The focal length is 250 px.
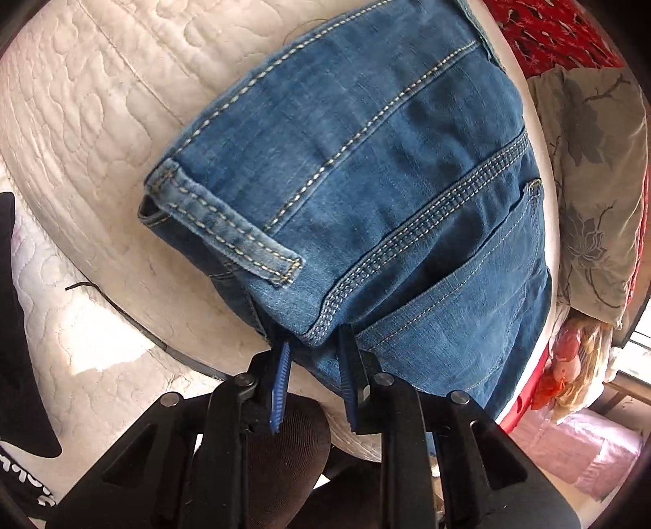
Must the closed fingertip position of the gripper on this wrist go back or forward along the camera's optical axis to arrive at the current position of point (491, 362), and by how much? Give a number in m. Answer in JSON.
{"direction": "forward", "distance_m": 0.040}

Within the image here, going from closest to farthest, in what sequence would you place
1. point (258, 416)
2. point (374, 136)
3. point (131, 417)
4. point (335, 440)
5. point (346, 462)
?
point (258, 416) < point (374, 136) < point (131, 417) < point (335, 440) < point (346, 462)

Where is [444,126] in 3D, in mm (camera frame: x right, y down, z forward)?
(61, -66, 92)

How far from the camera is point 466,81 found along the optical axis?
0.08m

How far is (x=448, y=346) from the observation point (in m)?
0.14

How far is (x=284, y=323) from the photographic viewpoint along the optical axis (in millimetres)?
105

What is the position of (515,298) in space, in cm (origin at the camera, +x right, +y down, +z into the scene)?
(17.3, 2.7, 16.3)

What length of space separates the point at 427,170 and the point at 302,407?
200 mm

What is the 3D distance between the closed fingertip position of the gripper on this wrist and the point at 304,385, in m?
0.07

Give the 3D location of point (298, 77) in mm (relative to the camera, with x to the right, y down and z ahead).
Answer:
(-6, -67, 71)

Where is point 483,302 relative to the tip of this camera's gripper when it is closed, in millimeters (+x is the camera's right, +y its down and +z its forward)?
(109, -12, 3)

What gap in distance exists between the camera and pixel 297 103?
0.246 ft

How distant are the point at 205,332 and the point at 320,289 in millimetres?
77

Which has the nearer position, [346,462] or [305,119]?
[305,119]

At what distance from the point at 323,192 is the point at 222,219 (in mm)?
39

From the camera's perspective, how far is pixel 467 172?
0.10 meters

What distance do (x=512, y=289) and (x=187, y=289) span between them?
21.6 centimetres

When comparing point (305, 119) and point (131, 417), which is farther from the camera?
point (131, 417)

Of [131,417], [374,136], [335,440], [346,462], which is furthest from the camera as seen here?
[346,462]

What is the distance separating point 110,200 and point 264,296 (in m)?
0.09

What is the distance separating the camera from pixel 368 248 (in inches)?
4.20

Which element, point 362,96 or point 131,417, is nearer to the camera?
point 362,96

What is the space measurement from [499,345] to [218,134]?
248mm

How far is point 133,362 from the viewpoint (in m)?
0.12

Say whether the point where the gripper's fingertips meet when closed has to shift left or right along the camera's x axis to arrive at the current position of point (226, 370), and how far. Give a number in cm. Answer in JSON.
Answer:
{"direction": "left", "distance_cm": 6.1}

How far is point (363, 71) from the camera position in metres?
0.07

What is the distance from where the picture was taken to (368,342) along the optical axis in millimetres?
124
